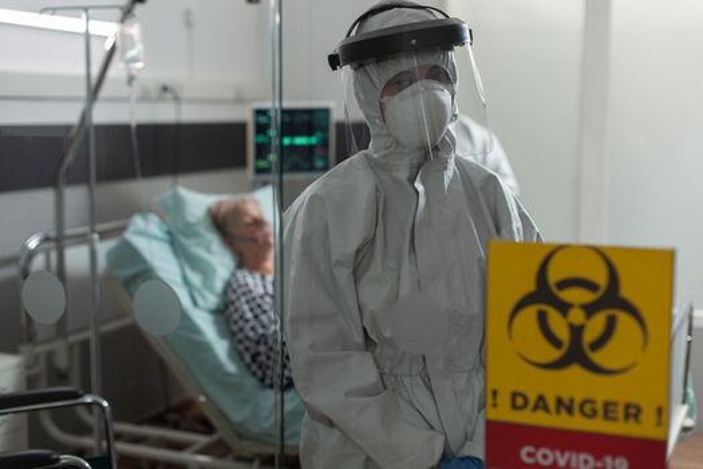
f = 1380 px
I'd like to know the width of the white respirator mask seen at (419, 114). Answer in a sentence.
The physical width of the white respirator mask seen at (419, 114) comes out to 0.13 m.

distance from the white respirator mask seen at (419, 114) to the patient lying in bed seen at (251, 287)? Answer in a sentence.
The white respirator mask seen at (419, 114) and the patient lying in bed seen at (251, 287) sit about 1.79 m from each other.

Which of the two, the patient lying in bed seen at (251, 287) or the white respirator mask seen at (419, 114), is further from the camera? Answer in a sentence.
Between the patient lying in bed seen at (251, 287) and the white respirator mask seen at (419, 114), the more distant from the lens is the patient lying in bed.

